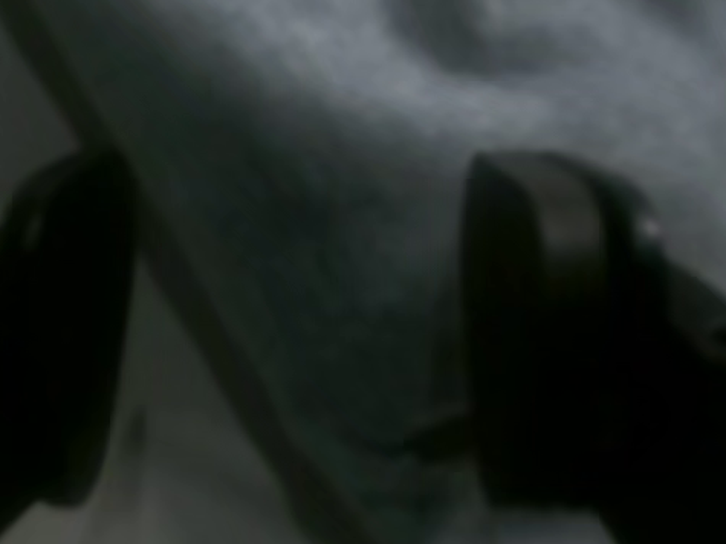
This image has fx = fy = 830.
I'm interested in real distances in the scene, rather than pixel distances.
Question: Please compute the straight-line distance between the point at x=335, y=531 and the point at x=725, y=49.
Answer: Estimated: 10.9 cm.

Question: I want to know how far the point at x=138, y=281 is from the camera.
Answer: 14.0 cm, roughly.

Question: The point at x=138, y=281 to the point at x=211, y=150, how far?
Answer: roughly 2.8 cm

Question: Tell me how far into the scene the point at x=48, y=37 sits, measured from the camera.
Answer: 14.1 cm or so.

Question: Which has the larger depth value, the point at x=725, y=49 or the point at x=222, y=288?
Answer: I think the point at x=725, y=49.

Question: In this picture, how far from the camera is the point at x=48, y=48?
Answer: It's roughly 14.1 cm from the lens.

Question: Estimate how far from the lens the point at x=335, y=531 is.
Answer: Approximately 14.4 cm.

